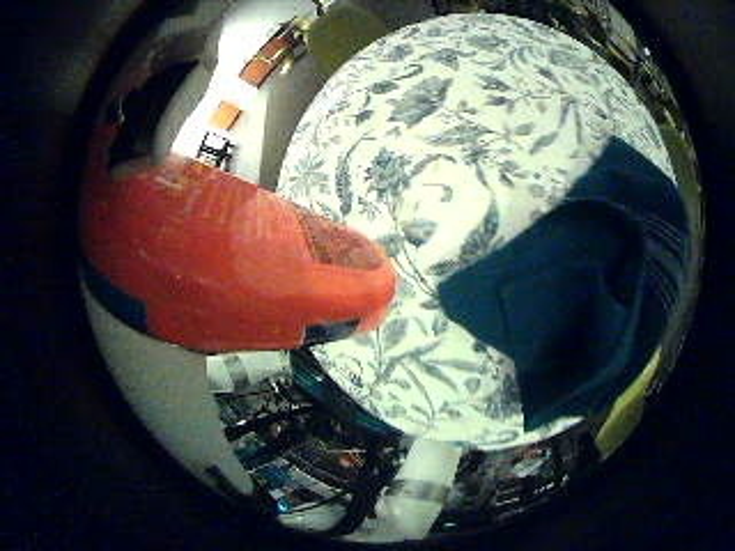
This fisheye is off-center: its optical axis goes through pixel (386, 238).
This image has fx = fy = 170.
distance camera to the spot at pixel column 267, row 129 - 85.8 inches
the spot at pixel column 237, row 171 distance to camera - 94.9 inches
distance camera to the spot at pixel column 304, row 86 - 78.8 inches
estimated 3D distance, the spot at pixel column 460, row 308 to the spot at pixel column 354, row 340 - 6.2 inches
